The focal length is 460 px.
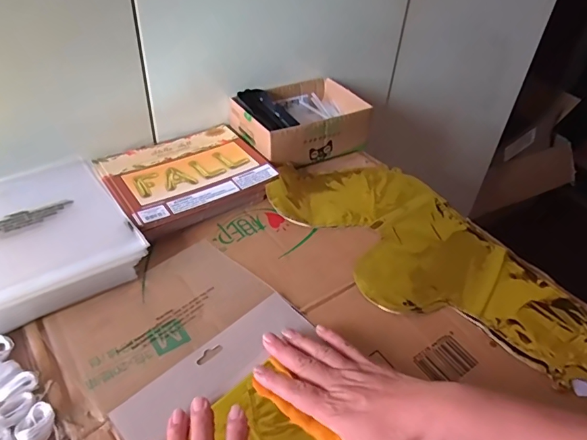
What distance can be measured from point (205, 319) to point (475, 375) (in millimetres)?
272

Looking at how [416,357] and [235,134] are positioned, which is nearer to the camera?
[416,357]

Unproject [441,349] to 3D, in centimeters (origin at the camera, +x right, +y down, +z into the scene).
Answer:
(14.9, 13.0, 46.0)

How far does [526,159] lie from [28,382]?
1849 mm

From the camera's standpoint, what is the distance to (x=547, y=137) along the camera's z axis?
175.9 centimetres

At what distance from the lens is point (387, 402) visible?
0.36 metres

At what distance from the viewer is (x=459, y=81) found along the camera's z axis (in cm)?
114.6

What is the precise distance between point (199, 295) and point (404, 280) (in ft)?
0.74

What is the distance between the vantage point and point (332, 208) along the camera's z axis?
2.012ft

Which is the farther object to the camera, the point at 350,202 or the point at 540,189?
the point at 540,189

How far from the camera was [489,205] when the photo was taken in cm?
188.5

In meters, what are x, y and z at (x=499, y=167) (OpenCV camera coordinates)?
(0.810, -0.206, 1.804)

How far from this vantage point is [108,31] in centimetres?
71.6

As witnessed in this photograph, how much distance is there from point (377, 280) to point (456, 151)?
831mm

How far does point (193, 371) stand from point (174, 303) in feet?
0.28

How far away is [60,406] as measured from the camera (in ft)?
1.28

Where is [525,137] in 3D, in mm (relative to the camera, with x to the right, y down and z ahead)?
(852, -301, 1682)

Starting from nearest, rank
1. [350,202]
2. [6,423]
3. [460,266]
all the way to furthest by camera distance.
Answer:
[6,423] < [460,266] < [350,202]

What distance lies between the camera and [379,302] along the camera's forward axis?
0.49m

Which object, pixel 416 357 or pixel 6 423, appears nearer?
pixel 6 423

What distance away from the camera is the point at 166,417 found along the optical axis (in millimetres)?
387

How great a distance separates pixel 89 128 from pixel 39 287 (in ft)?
1.22

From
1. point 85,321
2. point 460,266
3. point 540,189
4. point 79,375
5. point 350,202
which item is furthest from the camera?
point 540,189
